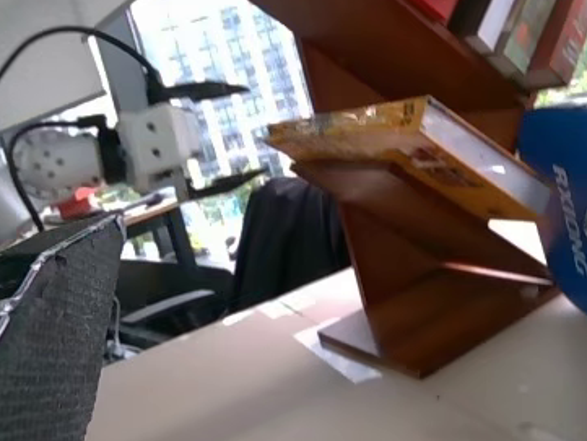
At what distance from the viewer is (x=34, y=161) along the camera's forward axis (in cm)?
48.1

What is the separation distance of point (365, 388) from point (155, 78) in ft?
0.913

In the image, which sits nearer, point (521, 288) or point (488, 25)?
point (488, 25)

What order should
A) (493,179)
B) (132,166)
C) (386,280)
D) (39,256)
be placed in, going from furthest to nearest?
(386,280)
(132,166)
(493,179)
(39,256)

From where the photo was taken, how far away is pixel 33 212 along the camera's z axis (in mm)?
483

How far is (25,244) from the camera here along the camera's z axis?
82mm

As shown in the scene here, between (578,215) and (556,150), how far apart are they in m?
0.044

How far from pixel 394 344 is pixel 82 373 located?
442 mm

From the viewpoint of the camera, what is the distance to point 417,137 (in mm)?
353

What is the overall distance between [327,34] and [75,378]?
0.412 m

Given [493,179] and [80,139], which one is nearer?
[493,179]

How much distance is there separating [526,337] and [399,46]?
23.1 centimetres

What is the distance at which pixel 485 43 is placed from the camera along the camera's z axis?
383 millimetres

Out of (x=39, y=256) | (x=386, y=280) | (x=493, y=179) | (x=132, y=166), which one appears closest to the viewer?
(x=39, y=256)

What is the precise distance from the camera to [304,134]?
44.3 centimetres

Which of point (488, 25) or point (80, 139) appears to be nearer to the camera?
point (488, 25)

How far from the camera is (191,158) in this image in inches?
18.95

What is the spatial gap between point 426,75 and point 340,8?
0.083m

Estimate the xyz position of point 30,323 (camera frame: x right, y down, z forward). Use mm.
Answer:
(-29, 11, 72)

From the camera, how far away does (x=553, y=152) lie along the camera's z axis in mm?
416

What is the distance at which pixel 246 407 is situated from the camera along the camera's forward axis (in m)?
0.503

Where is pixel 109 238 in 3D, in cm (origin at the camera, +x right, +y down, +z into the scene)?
(-2.8, 0.3, 9.7)

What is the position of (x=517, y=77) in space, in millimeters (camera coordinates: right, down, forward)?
(145, -93, 407)
